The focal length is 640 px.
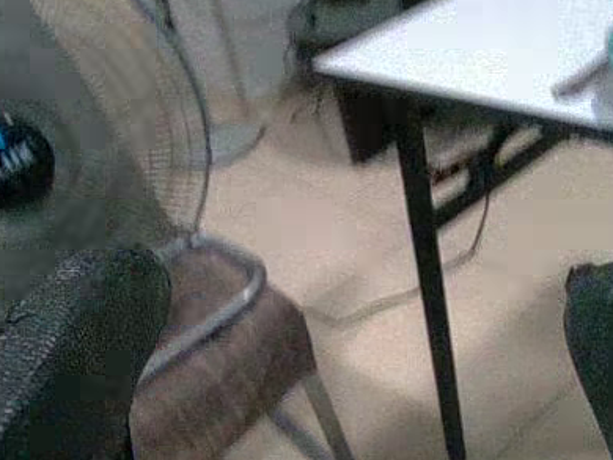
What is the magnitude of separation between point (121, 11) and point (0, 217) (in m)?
0.249

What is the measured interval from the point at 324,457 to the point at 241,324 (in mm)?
355

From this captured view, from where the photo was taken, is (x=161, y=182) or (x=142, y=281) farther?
(x=161, y=182)

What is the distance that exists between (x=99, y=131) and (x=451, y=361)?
546 millimetres

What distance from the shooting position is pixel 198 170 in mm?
781

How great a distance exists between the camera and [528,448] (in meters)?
0.950

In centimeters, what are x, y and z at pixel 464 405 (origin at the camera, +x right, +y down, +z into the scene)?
(25.4, 28.4, 103.3)

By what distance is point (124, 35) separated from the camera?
0.688 metres

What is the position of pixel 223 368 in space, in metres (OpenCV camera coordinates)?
(-0.099, 0.165, 0.769)

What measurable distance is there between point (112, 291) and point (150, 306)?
1.4cm

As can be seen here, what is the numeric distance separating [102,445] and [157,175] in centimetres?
70.2

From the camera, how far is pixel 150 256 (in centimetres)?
9.9

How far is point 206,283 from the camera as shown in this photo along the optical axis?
86.4cm

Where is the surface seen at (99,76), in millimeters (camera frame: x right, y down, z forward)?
(-222, -165, 687)

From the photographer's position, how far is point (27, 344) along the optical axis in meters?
0.069

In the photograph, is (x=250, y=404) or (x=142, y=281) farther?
(x=250, y=404)

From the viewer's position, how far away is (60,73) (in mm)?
663

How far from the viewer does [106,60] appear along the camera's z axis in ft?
2.247

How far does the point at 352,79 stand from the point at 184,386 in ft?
1.311

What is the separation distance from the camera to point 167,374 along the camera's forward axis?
2.480 feet
